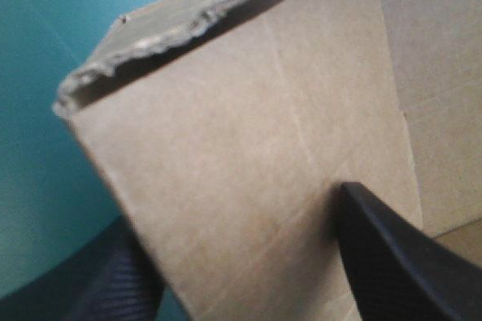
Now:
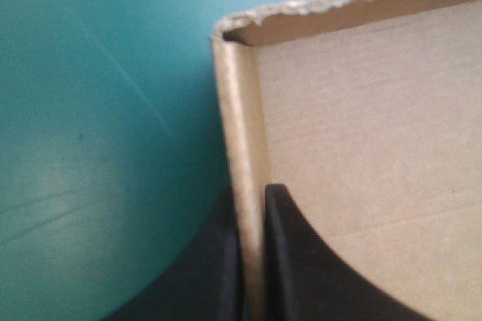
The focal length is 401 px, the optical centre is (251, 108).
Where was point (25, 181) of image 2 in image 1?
out of view
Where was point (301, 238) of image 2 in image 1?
on the gripper
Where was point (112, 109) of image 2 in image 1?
[57, 73]
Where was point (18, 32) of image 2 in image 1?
out of view
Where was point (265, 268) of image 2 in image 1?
on the gripper
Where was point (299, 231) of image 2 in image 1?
on the gripper
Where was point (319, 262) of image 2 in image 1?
on the gripper
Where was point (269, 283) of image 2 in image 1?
on the gripper
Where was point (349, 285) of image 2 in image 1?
on the gripper
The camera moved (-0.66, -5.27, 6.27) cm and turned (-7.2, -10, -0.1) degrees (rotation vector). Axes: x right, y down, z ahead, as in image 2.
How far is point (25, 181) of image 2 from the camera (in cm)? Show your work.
Same point in image 1: out of view, so can't triangulate
Depth by eye ≈ 19.3 cm
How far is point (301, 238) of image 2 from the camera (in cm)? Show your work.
Same point in image 1: it moves with the camera, so can't triangulate
Depth by eye ≈ 8.6 cm
